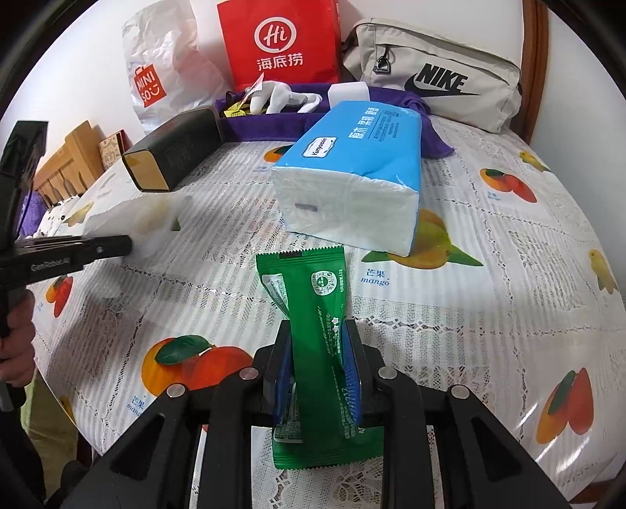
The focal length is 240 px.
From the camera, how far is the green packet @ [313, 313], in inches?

~4.9 inches

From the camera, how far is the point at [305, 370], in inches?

~4.1 inches

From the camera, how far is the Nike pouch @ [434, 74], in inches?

~11.1 inches

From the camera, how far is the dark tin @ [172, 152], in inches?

~8.4 inches

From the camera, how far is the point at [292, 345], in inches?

~4.3 inches

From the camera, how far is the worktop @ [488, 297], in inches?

~5.1 inches

